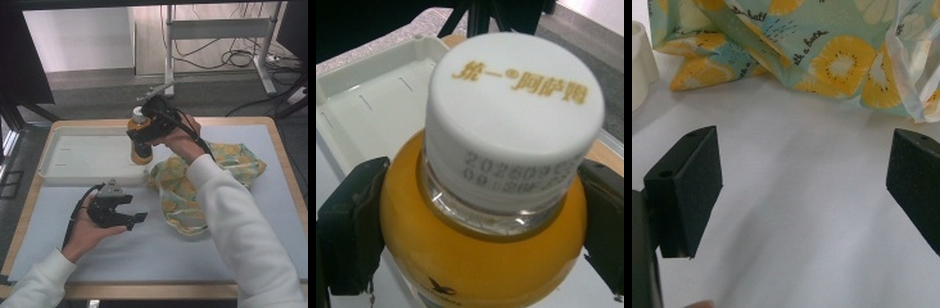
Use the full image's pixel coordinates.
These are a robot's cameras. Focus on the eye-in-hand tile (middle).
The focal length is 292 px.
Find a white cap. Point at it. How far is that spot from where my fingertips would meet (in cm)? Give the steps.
Where the fingertips would meet: at (476, 177), depth ≈ 11.2 cm
White cap: at (514, 86), depth ≈ 5.6 cm
Forward = object depth - fingertip depth = 5.6 - 11.2 = -5.6 cm
Right of the fingertips ≈ 0.3 cm
Down from the fingertips ≈ -2.1 cm
Straight-line distance = √(forward² + right² + down²) = √((-5.6)² + 0.3² + (-2.1)²) = 6.0 cm
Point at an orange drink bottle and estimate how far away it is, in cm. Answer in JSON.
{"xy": [485, 261], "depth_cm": 6.9}
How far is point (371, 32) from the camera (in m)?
1.255
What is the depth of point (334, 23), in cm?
112.5
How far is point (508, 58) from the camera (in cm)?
6.1
